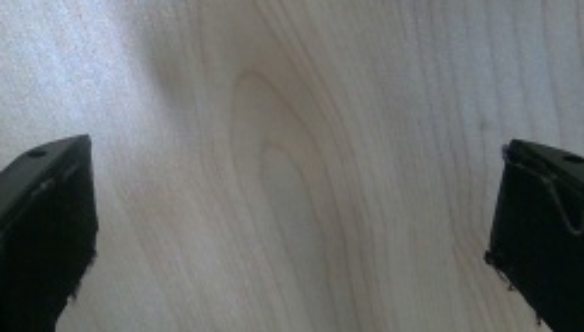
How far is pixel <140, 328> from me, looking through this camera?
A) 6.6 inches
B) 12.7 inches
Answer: A
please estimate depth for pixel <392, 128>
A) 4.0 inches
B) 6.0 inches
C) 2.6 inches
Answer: B
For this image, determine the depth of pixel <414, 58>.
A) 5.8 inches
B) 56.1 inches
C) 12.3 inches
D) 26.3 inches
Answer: A
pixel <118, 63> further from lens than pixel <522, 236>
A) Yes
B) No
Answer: A
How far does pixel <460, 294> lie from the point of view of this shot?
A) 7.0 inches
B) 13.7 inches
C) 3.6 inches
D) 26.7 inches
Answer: A
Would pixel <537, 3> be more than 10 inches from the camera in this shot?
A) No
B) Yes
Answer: A
